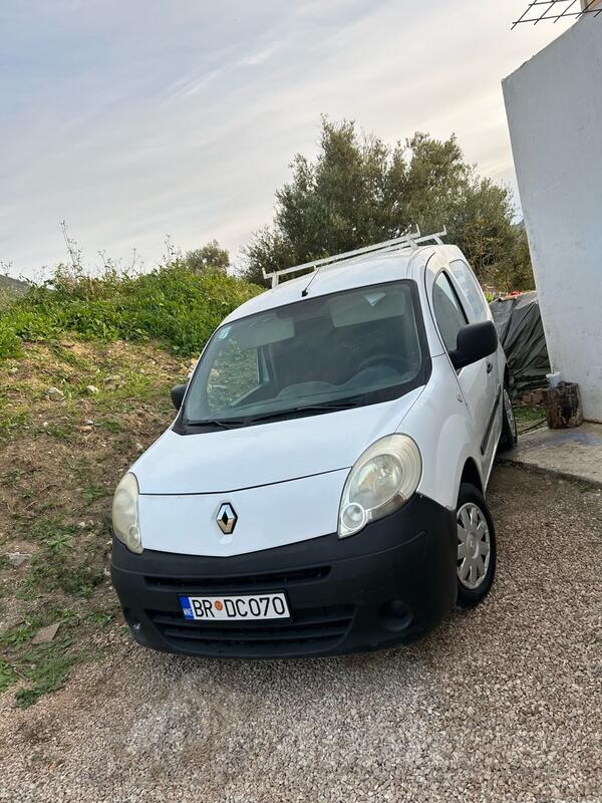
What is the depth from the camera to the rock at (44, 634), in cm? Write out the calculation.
Opposite edges: (32, 640), (58, 630)
Actual span across the view ≈ 16.4 cm
Apparent span = √((58 - 32)² + (640 - 630)²) = 28 px
Focal length ≈ 590 px
Distance = focal length · actual span / apparent span = 590 · 16.4 / 28 = 345.6 cm
